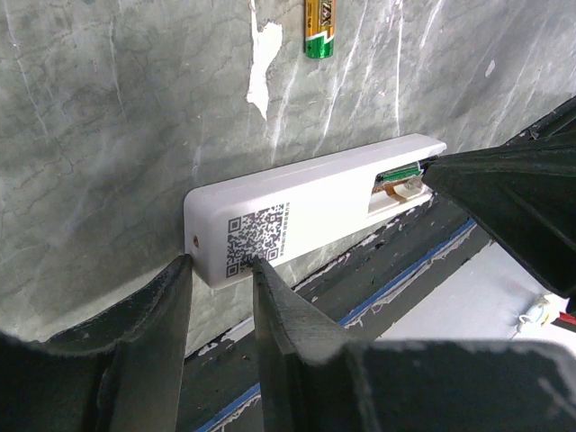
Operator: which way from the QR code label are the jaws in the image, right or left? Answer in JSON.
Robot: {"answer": "left"}
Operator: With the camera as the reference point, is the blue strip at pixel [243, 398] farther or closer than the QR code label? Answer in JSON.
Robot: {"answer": "farther"}
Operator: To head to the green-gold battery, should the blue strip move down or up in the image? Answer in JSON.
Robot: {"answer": "up"}
